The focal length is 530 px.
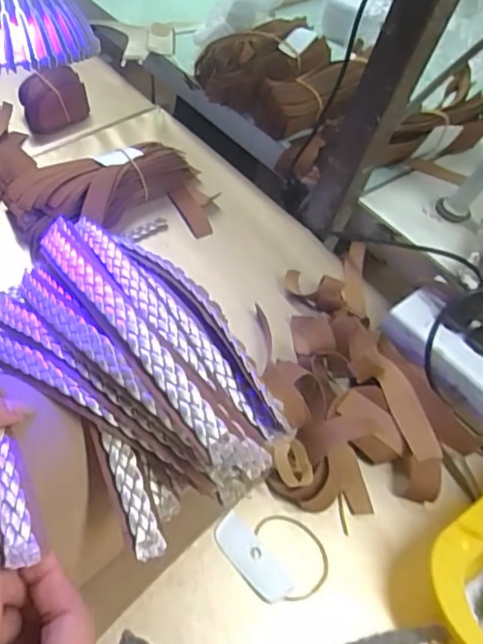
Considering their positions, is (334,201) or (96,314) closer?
(96,314)

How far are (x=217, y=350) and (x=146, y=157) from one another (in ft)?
0.873

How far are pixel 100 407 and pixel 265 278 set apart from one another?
0.251 meters

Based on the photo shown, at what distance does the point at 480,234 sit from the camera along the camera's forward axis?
0.515 m

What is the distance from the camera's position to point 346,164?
0.468 m

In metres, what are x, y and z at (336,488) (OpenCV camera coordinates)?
(0.052, 0.101, 0.395)

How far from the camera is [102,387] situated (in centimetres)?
26.3

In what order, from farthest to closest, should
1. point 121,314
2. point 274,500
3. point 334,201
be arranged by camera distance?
point 334,201
point 274,500
point 121,314

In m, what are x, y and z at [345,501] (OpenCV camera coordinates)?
(0.058, 0.109, 0.399)

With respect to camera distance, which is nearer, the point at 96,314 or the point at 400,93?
the point at 96,314

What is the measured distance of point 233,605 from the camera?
0.354m

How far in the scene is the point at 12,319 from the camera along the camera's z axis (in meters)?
0.296

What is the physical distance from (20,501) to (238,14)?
1.903 feet

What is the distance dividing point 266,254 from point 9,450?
0.310 meters

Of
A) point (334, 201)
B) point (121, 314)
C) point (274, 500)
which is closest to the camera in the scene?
point (121, 314)

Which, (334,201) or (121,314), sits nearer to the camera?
(121,314)

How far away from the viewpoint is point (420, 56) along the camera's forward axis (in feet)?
1.247

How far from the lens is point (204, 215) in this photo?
1.695 ft

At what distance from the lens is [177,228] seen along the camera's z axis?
0.496 m

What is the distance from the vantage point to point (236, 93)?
0.544 meters

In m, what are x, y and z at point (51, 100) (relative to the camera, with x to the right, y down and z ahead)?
(-0.207, -0.244, 0.520)

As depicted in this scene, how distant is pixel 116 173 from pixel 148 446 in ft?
0.925

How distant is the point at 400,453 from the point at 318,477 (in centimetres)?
6.9
